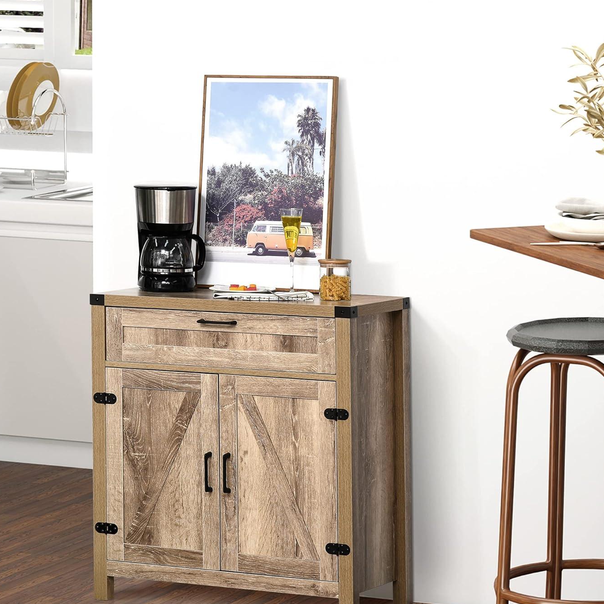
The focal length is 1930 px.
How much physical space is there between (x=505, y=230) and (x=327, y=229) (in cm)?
124

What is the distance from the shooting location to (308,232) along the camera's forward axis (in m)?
5.54

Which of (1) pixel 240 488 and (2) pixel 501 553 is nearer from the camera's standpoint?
(2) pixel 501 553

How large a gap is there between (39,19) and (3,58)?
0.85 ft

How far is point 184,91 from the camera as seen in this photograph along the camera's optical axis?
580 cm

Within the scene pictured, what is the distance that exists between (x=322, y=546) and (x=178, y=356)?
0.66 m

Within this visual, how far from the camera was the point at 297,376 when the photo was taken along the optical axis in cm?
510

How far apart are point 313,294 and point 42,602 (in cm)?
116

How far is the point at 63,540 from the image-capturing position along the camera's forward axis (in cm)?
634

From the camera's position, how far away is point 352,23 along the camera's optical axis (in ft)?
18.0

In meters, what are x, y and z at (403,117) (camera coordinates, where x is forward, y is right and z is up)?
(5.43, 0.28, 0.52)

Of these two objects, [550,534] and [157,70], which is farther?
[157,70]

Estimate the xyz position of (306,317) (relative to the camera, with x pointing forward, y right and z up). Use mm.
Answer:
(5052, 12, -40)

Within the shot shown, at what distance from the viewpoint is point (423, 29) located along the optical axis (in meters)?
5.35

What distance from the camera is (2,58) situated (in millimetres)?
8839

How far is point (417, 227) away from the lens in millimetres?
5450

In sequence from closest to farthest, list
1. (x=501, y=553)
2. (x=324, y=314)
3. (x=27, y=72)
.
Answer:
(x=501, y=553) < (x=324, y=314) < (x=27, y=72)

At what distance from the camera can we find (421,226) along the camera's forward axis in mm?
5444

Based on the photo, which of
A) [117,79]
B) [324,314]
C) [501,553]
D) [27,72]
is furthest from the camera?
[27,72]

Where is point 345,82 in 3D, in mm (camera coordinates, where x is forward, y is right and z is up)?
(5510, 123, 626)

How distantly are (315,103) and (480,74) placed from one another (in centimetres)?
51

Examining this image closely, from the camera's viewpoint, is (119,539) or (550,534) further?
(119,539)

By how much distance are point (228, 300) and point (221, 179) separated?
1.91 ft
